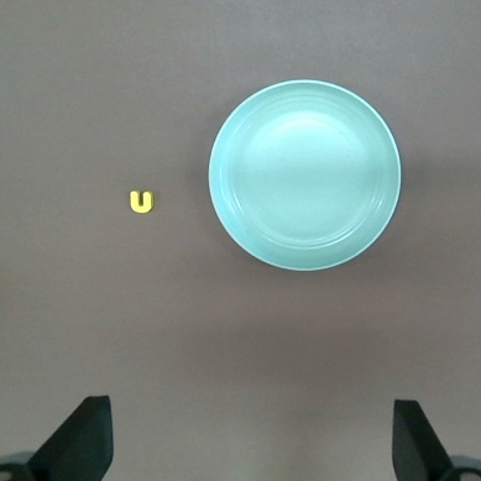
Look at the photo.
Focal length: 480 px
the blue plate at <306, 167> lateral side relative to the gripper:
Right
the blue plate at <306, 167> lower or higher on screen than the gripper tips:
Higher
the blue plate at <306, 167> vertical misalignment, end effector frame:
Up 9.4 centimetres
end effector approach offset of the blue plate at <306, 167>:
36.3 centimetres
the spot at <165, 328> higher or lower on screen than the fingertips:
Higher
